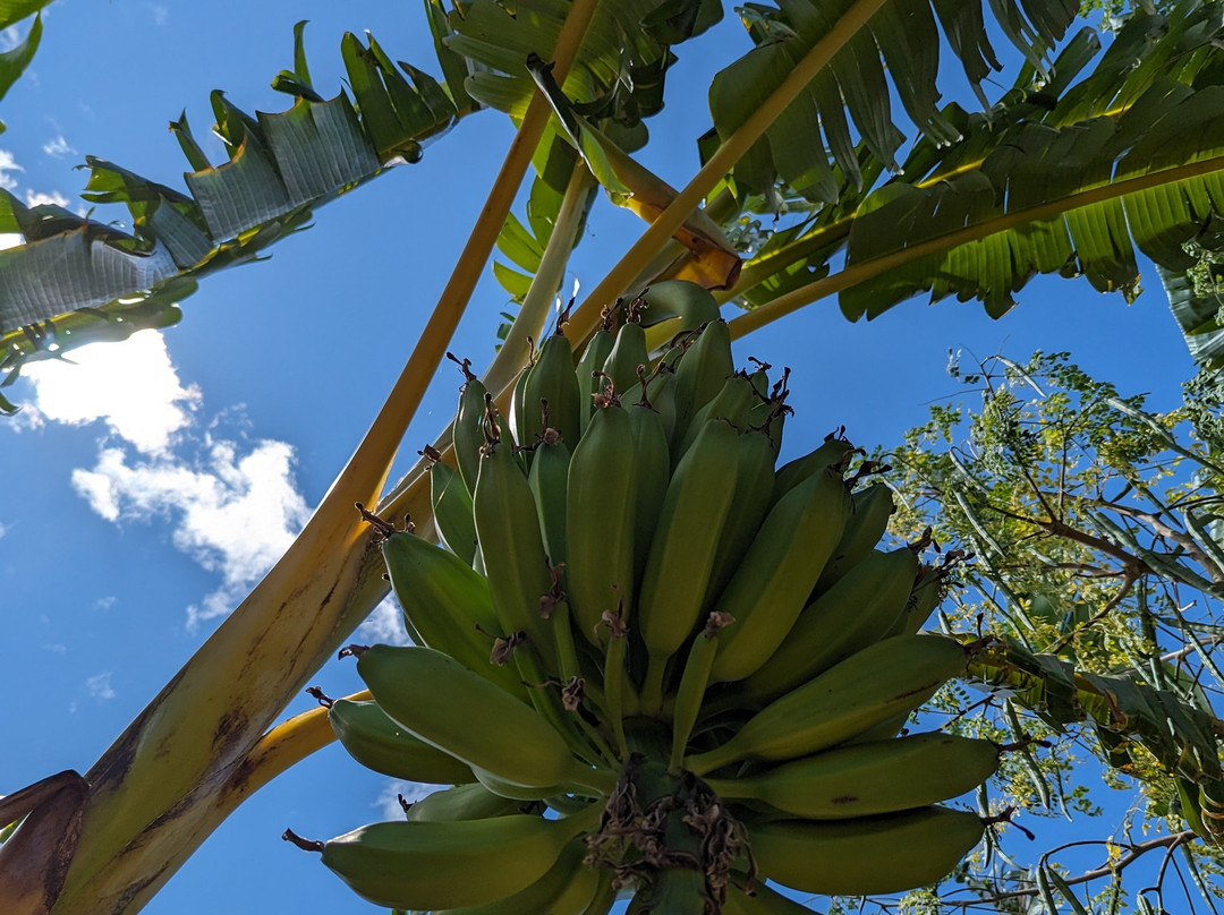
Measured from the camera, the green banana near (x=870, y=778) is 46 cm away.
The range from the camera to the spot at pixel (x=714, y=495) is 49 cm.
The picture puts the spot at pixel (x=591, y=463) at a depth of 49 cm.
Along the camera's viewing axis, the spot at pixel (x=872, y=699) is 47 cm out.
The actual distance between the green banana near (x=870, y=778) and the spot at pixel (x=591, y=463) is close to 19 cm.
Measured from the camera, the spot at pixel (x=436, y=617) is 52 cm away.
The 3D distance between the spot at pixel (x=872, y=699) and the spot at pixel (x=436, y=617) comes to 22 cm.
